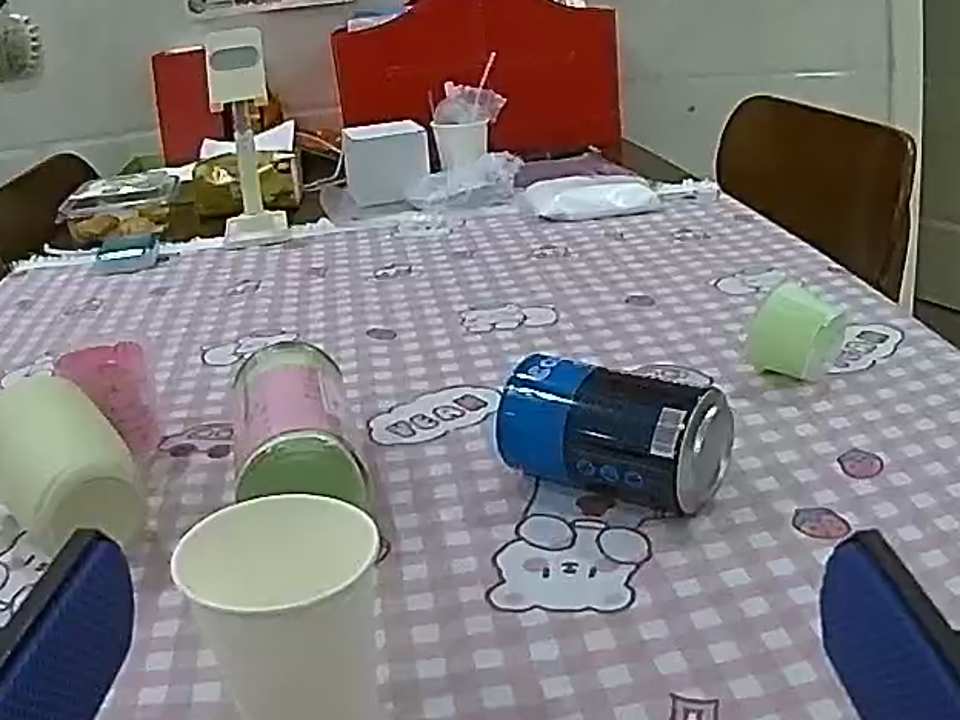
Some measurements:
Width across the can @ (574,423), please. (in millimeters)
59 millimeters

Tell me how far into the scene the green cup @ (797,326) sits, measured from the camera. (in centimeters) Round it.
57 centimeters

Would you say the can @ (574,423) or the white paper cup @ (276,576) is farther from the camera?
the can

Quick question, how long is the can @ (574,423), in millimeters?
121 millimeters

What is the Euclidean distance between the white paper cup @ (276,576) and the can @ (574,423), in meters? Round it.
0.18 meters

